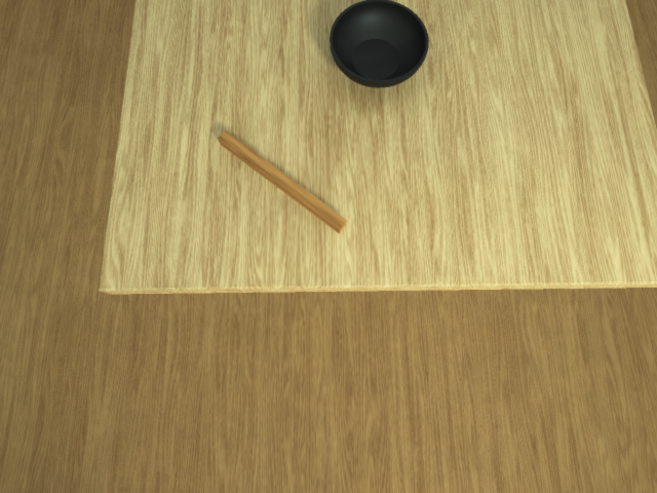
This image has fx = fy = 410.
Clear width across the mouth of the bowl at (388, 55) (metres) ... 0.102
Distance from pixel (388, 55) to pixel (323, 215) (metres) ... 0.213
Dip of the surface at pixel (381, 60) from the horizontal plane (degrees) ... 0
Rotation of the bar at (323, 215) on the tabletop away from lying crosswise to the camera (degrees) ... 38
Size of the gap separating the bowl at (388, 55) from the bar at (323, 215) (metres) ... 0.127
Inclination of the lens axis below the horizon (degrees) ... 75
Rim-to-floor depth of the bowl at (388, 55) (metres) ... 0.030
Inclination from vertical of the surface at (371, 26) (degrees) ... 51
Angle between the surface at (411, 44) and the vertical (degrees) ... 47
